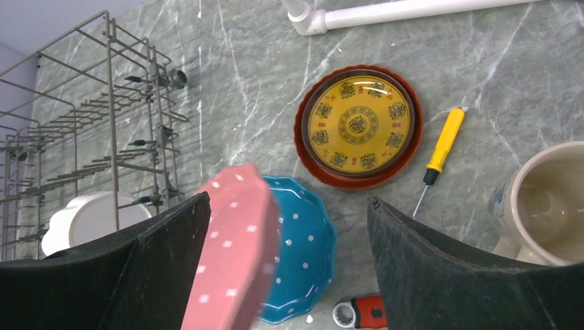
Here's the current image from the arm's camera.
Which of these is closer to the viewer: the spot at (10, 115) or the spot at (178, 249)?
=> spot at (178, 249)
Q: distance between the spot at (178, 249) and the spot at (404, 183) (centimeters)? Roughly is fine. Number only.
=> 33
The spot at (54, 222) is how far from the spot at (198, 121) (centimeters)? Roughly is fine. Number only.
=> 25
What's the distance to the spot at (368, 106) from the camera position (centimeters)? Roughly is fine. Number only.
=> 41
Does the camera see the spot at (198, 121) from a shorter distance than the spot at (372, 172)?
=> no
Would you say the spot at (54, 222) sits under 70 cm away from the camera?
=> yes
